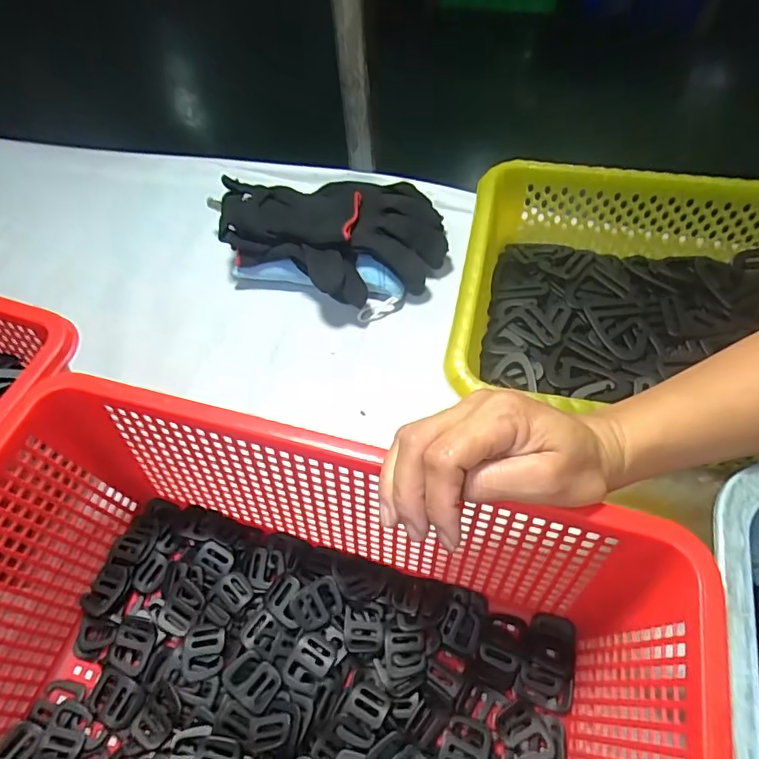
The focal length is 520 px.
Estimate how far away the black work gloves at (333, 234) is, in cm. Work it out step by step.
Edge pixels: (219, 238), (447, 245)
Real span ~ 21.8 cm
Span in the image = sqrt((447 - 219)**2 + (245 - 238)**2) = 228 px
Depth = focal length * real span / span in the image = 520 * 21.8 / 228 = 49.7 cm
